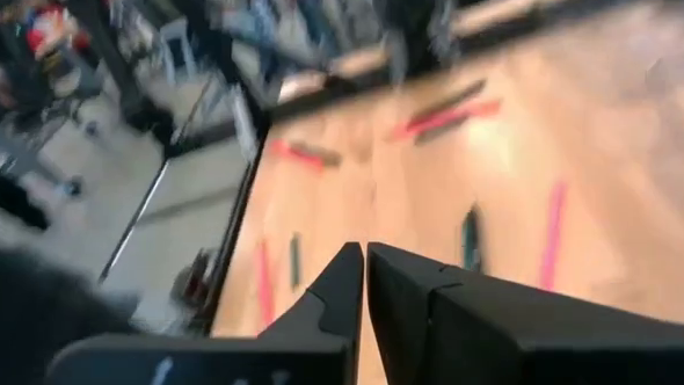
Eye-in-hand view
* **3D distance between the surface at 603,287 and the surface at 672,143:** 20 centimetres
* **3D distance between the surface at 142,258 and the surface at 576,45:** 239 centimetres
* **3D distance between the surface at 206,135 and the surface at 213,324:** 51 centimetres
